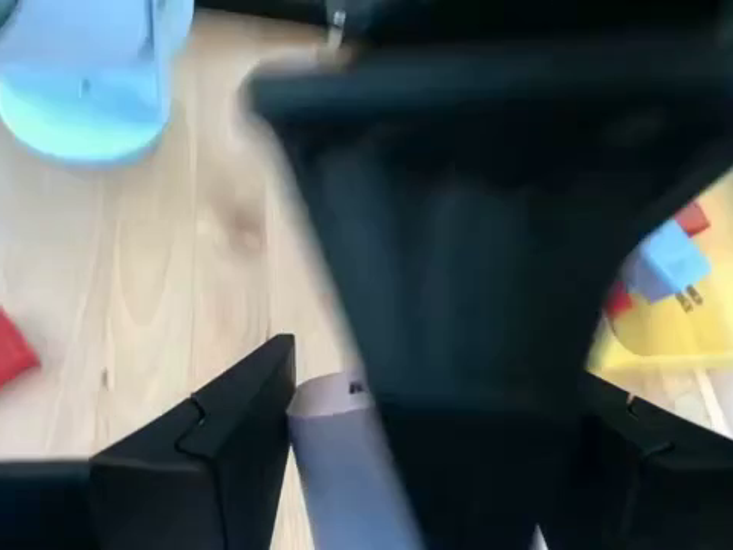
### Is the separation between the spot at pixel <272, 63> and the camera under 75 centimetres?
Yep

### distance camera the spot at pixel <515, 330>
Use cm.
6.5

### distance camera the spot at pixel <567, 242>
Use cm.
6.0

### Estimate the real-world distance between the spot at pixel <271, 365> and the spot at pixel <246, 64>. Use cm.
35.8

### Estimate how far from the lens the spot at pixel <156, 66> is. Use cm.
30.6

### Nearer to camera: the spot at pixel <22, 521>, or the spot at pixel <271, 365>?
spot at pixel <22, 521>

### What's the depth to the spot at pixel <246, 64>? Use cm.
38.6

